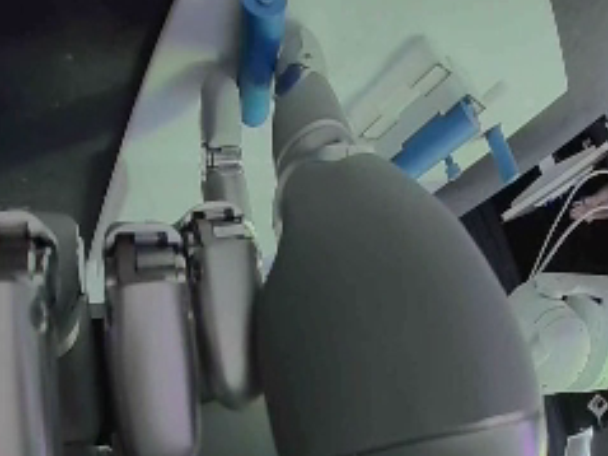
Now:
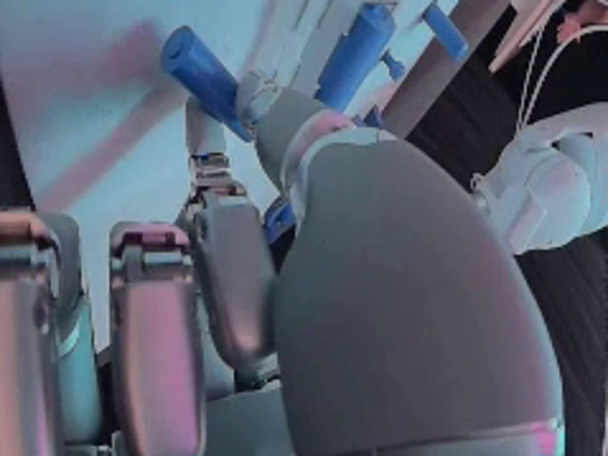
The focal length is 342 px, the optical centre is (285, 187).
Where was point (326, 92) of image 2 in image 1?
[404, 158]
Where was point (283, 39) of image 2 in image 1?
[397, 90]
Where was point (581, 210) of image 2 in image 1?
[578, 364]
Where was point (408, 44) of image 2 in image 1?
[469, 151]
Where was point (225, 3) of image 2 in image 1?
[371, 33]
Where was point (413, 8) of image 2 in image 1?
[481, 123]
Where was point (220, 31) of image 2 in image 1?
[355, 55]
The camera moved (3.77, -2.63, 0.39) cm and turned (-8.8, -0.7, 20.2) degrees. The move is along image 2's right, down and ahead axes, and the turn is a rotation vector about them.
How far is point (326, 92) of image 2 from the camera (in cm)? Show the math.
Match in image 1: (404, 158)
Lens distortion: too large to triangulate
Estimated depth ≈ 19.1 cm
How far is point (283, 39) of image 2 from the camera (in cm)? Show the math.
Match in image 1: (397, 90)
Lens distortion: too large to triangulate
Estimated depth ≈ 15.0 cm
